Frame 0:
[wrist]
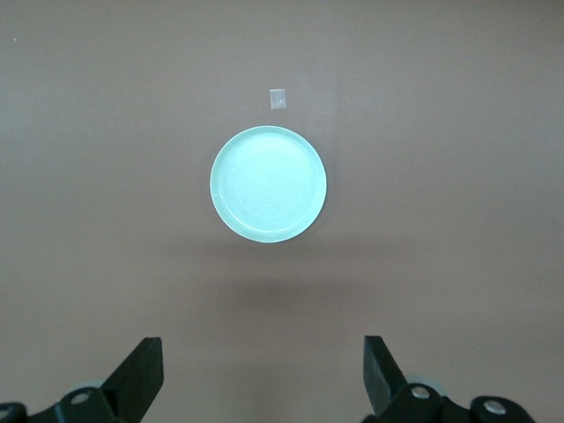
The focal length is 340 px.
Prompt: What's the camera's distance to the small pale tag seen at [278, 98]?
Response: 53.3 cm or so.

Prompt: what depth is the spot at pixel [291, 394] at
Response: Roughly 61.1 cm from the viewpoint.

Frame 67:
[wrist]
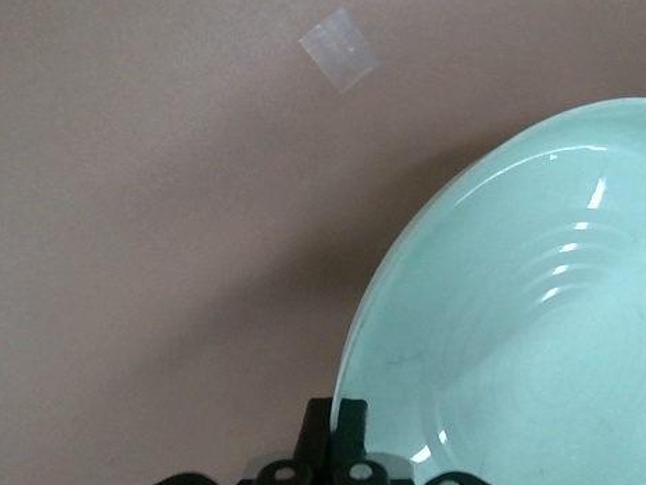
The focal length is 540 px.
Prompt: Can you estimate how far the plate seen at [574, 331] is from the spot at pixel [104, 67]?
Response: My estimate is 21.9 cm.

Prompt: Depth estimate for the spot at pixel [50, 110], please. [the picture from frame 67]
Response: I'd say 24.6 cm.

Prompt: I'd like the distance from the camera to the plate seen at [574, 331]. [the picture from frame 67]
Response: Looks like 17.9 cm.

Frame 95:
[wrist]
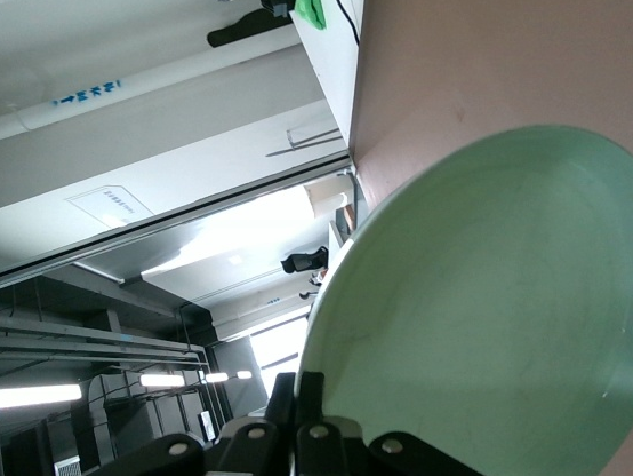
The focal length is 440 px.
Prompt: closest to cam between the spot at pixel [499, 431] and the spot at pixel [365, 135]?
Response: Going with the spot at pixel [499, 431].

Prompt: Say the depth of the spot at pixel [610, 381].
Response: The spot at pixel [610, 381] sits about 20.3 cm away.

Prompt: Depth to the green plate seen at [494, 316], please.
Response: The camera is 18.8 cm from the green plate seen at [494, 316].

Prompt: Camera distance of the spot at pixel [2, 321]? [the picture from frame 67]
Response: It's 27.9 cm away.

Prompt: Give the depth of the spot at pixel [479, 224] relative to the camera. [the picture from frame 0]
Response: That's 55.2 cm.

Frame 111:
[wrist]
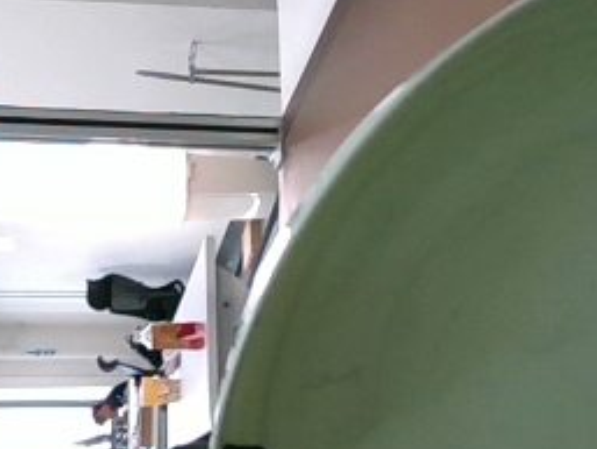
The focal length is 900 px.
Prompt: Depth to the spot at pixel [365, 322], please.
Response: Close to 16.8 cm.

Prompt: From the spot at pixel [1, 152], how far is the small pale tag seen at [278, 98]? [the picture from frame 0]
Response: roughly 46.6 cm

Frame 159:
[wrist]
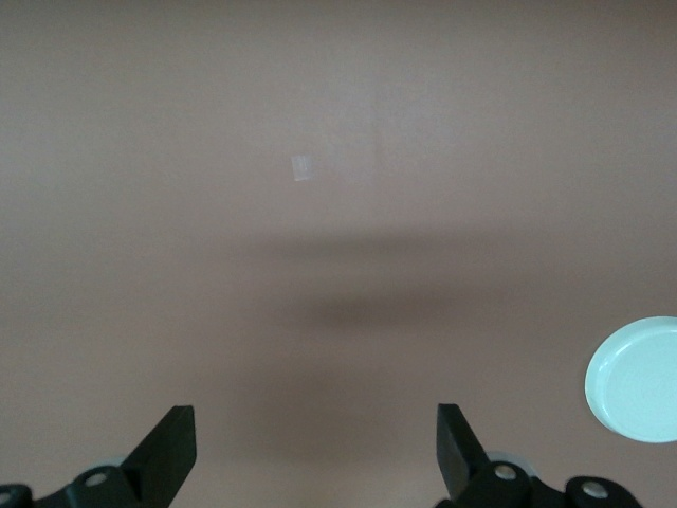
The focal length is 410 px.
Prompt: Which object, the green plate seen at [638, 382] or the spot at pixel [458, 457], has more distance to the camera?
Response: It's the green plate seen at [638, 382].

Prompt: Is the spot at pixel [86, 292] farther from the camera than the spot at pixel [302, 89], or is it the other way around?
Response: The spot at pixel [86, 292], I'd say.

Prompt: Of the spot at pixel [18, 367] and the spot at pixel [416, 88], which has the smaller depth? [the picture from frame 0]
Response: The spot at pixel [416, 88], it seems.

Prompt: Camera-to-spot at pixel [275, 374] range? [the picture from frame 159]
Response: Somewhere near 58.1 cm.

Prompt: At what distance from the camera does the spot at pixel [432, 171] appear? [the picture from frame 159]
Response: Roughly 50.9 cm.

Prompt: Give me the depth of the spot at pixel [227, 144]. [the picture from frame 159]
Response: Estimated at 51.7 cm.

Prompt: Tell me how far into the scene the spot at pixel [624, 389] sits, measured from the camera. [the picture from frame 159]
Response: Roughly 53.7 cm.

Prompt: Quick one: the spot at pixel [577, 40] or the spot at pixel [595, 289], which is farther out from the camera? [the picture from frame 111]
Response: It would be the spot at pixel [595, 289].

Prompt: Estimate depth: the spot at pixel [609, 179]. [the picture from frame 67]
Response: Its depth is about 16.2 cm.

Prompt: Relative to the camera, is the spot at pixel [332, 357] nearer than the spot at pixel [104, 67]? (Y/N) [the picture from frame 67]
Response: N

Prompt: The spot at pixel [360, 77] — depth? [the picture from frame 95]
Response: The spot at pixel [360, 77] sits about 87.0 cm away.

